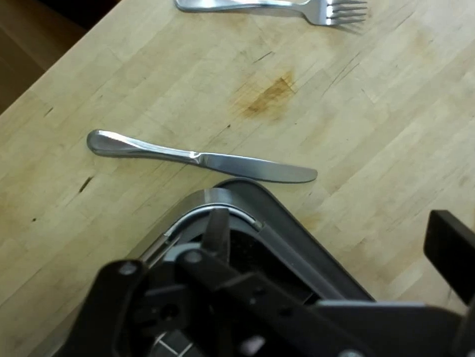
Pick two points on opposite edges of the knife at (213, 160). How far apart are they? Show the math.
Real size ≈ 25.0 cm
Edges: (86, 140), (316, 177)
Size in pixels = √((316 − 86)² + (177 − 140)²) = 233 px
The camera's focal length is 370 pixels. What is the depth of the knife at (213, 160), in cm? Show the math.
Distance from the camera = focal length × real size ÷ size in pixels = 370 × 25.0 ÷ 233 = 39.7 cm
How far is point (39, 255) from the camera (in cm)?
40.0
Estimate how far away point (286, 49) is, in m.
0.39
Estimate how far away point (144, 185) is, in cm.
39.9
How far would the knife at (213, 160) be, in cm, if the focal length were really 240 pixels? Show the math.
Distance from the camera = focal length × real size ÷ size in pixels = 240 × 25.0 ÷ 233 = 25.8 cm
